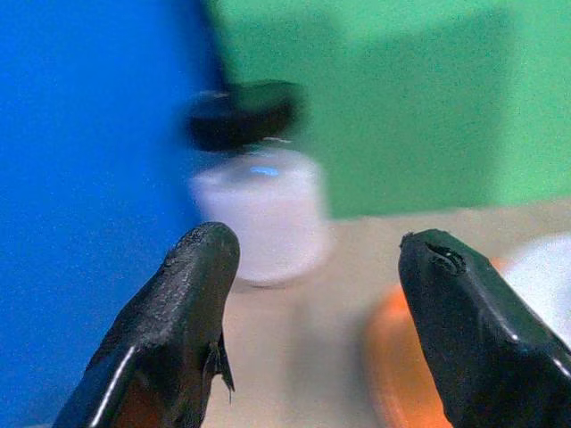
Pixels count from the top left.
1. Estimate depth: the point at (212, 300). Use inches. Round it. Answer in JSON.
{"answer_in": 3}
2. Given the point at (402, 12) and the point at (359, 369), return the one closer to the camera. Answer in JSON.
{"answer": "point at (359, 369)"}
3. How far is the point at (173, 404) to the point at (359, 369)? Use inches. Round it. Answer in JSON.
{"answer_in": 8}
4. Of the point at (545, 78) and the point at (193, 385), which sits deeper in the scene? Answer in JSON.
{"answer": "point at (545, 78)"}
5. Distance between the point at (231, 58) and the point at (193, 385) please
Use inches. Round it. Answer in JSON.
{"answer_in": 12}
